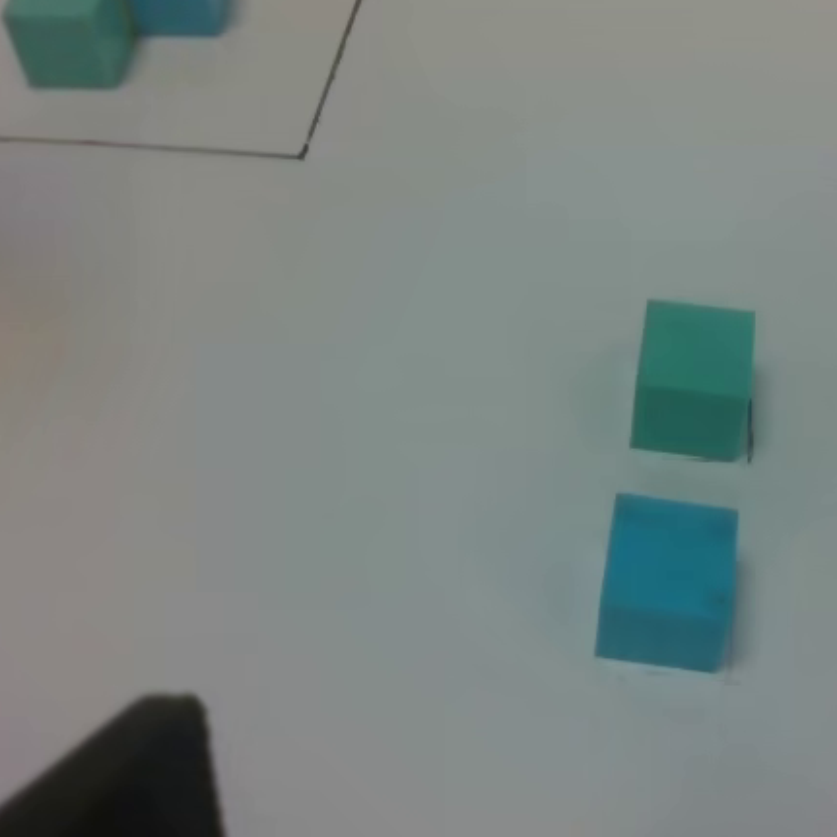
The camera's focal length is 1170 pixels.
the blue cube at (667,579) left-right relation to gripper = right
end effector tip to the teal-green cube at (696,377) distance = 11.3in
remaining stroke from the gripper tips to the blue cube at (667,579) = 8.7in
